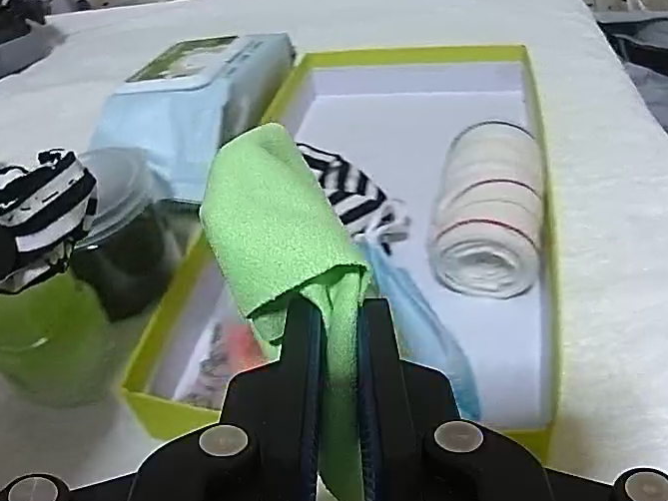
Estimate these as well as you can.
Before I do anything, I need to know how wide the white towel located at (485,231) is. Tell me briefly.
It's about 4.5 cm across.
Report the longest visible dimension of the white towel located at (485,231). Tell me briefly.
That's around 7.6 cm.
Camera distance of the green cloth located at (275,235)? Tell me briefly.
12.5 cm or so.
what depth is the white towel located at (485,231) at
Tell me briefly.
About 22.8 cm.
